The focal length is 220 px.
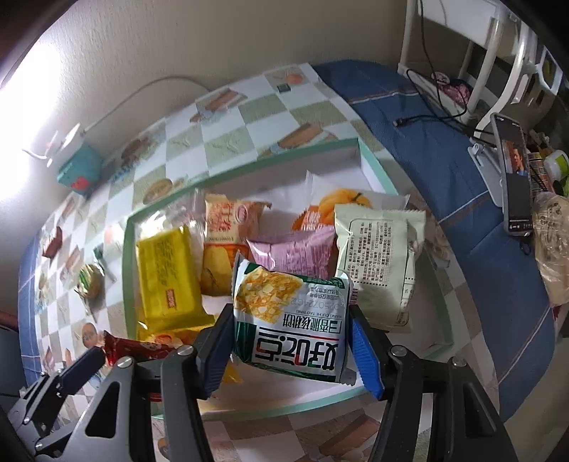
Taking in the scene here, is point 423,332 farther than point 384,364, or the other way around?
point 423,332

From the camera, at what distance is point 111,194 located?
0.896 feet

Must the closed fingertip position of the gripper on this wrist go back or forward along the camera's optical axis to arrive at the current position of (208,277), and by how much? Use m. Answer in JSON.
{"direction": "forward", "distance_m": 0.034}

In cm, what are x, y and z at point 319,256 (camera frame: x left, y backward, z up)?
(-2.0, -14.0, -0.4)

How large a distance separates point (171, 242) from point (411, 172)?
10.32 inches

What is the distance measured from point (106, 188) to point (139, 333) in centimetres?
29.3

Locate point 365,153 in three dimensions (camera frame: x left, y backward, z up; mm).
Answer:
(-82, -206, 103)

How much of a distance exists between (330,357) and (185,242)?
13.4 centimetres

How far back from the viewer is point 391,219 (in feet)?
0.432

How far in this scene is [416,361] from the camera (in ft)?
0.215

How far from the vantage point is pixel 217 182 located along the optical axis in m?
0.214

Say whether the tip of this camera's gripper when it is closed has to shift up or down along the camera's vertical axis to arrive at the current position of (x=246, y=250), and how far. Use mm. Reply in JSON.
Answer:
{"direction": "up", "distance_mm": 37}

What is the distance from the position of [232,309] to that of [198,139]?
0.910 feet

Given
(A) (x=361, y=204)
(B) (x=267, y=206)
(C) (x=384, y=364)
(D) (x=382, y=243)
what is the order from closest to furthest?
(C) (x=384, y=364) → (D) (x=382, y=243) → (A) (x=361, y=204) → (B) (x=267, y=206)

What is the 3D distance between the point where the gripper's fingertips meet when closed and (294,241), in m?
0.047

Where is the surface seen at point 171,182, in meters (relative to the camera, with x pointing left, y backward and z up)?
(0.157, -0.255, 0.091)

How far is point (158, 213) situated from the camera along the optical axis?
0.659 ft

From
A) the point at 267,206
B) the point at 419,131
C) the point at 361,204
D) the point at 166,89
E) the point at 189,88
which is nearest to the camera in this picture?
the point at 361,204

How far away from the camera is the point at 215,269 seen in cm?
16.4

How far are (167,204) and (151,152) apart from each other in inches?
6.64

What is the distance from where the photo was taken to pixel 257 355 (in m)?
0.100

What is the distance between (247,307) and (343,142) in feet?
0.642

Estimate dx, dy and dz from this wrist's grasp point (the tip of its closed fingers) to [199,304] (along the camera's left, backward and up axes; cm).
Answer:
(6.8, -2.2, -0.4)

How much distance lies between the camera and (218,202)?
0.631ft

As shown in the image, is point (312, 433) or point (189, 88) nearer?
point (312, 433)

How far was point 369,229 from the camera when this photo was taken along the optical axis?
132mm

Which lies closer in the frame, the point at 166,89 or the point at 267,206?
the point at 267,206
